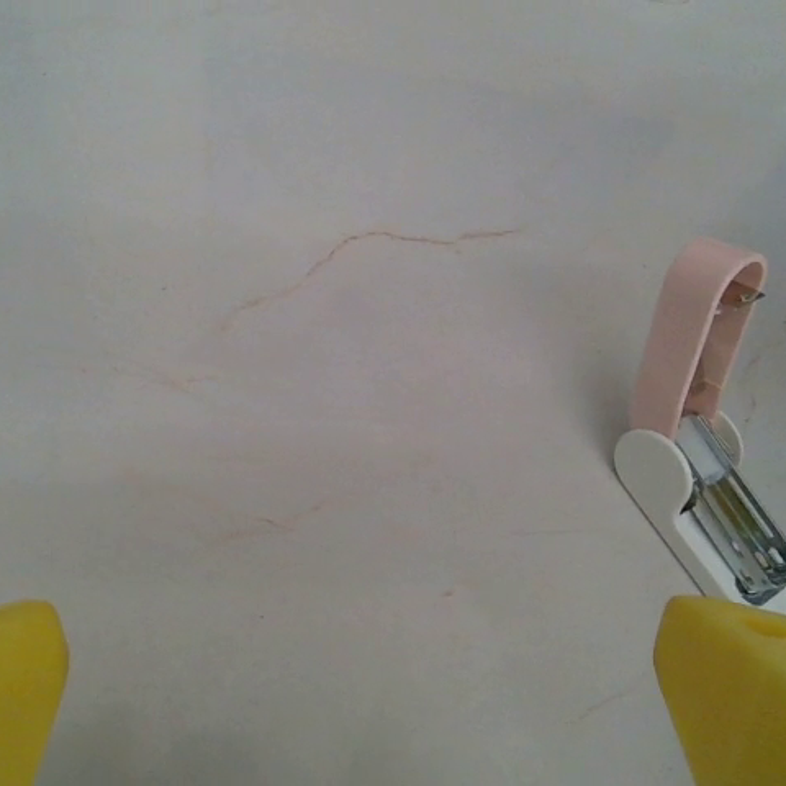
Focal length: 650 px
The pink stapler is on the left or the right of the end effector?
right
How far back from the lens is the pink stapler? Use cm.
18.2 centimetres
